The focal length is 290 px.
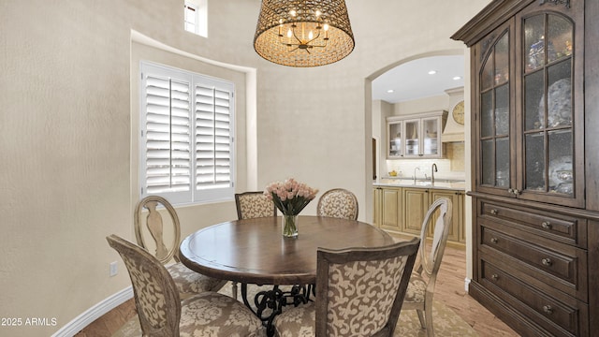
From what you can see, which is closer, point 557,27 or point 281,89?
point 557,27

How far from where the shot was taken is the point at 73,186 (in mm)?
2213

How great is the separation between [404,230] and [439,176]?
5.78 ft

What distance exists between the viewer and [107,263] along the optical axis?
255 cm

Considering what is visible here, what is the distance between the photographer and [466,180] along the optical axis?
301 cm

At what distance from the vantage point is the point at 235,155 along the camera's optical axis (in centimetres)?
388

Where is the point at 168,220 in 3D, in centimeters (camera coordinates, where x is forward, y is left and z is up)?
(325, 145, -58)

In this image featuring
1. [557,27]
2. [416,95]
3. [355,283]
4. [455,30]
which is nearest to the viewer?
[355,283]

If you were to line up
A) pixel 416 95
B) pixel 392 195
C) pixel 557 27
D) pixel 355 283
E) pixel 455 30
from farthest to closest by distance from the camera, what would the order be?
pixel 416 95
pixel 392 195
pixel 455 30
pixel 557 27
pixel 355 283

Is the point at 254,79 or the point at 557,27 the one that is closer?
the point at 557,27

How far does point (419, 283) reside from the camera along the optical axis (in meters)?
1.87

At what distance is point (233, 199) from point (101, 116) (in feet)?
5.94

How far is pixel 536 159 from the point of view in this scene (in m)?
2.08

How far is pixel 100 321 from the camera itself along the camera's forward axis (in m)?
2.40

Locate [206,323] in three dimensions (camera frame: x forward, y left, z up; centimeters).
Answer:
(140, 45, -74)

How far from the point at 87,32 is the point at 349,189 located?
315cm

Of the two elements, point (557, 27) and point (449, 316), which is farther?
point (449, 316)

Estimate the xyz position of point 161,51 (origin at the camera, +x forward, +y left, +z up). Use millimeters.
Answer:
(3162, 1497, 1273)

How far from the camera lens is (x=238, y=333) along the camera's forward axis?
1.39 meters

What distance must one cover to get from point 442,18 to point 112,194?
366 centimetres

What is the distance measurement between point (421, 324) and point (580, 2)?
233 cm

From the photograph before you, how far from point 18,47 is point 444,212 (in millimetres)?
2850

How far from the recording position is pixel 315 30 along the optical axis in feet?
7.34
